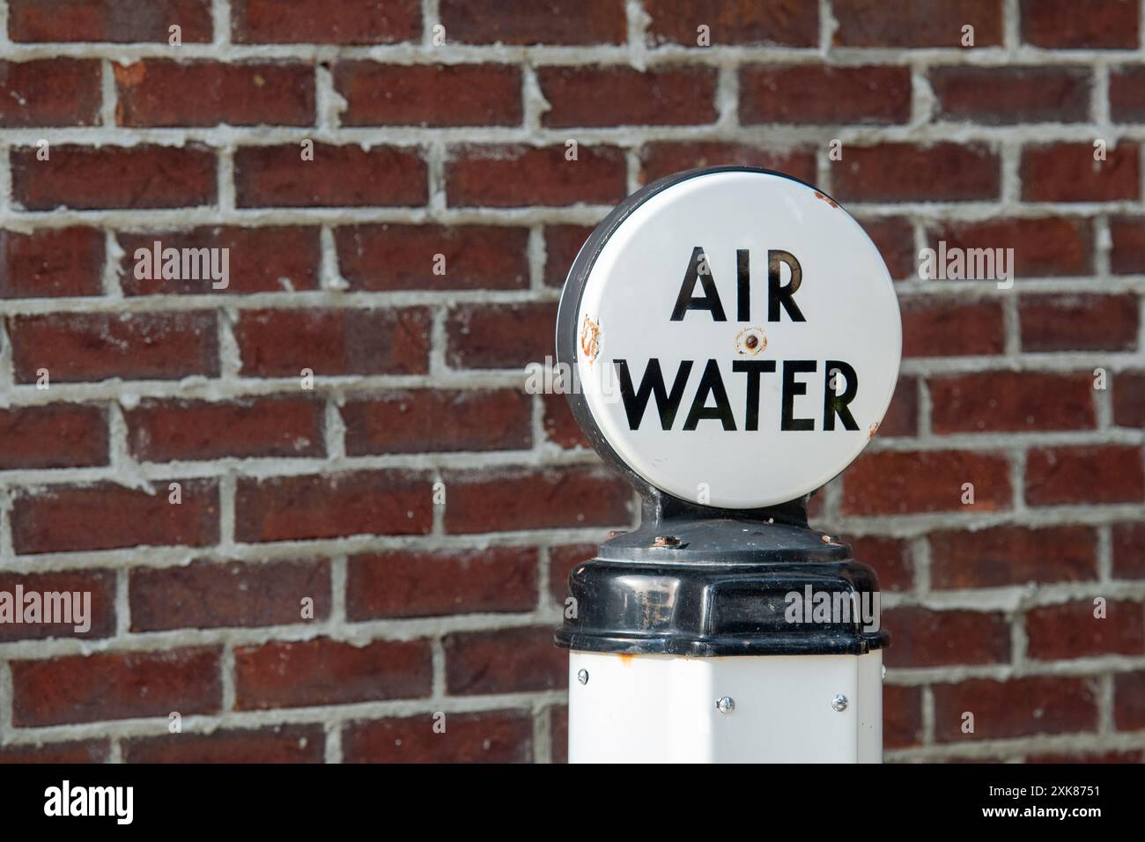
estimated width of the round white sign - 0.26 meters
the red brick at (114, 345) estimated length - 0.20 meters
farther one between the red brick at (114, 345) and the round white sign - the red brick
